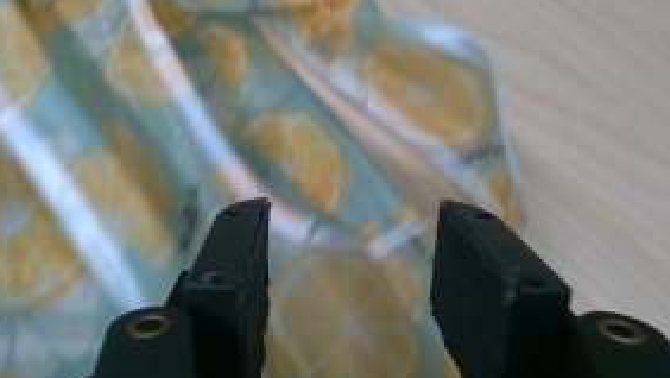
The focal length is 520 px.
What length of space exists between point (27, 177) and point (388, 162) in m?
0.131

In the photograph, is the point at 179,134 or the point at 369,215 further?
the point at 369,215

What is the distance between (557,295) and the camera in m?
0.071

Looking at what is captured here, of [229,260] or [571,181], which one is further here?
[571,181]

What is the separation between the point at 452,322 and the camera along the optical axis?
3.66 inches

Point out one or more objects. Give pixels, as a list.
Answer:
- fabric [70,155]

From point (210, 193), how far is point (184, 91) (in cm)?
3.5

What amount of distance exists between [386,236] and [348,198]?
0.82 inches

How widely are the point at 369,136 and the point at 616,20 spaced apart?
5.30 inches

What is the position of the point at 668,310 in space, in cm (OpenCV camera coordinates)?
(12.2, 4.4, 19.5)

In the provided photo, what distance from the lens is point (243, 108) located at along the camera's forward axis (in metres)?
0.213

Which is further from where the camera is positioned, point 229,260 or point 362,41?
point 362,41

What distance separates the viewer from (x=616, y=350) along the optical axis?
0.210ft

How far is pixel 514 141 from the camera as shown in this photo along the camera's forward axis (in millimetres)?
223

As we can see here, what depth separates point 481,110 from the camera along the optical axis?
0.745 ft

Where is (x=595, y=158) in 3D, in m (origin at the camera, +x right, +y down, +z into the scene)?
(0.107, -0.013, 0.221)

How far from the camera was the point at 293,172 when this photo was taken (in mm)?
203

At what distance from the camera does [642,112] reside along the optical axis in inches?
9.07
